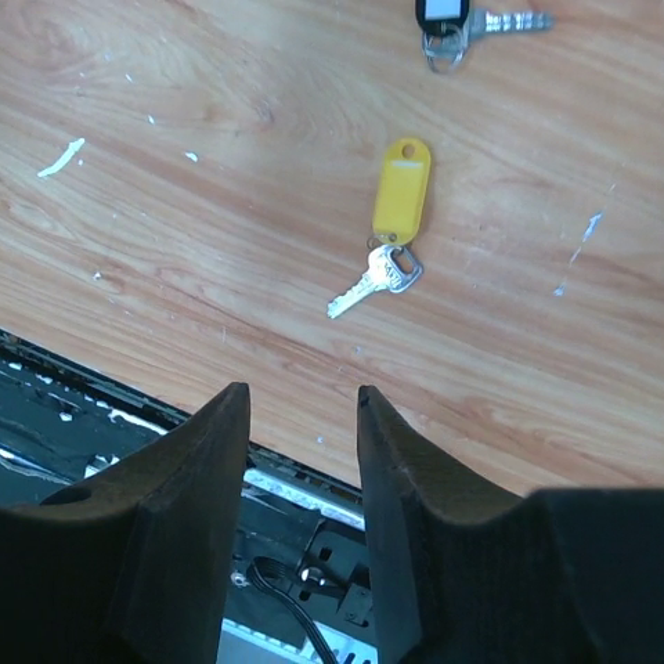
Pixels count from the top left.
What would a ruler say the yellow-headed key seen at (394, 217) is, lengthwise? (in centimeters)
4.8
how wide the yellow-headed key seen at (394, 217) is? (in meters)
0.021
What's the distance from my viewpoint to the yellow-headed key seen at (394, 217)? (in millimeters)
246
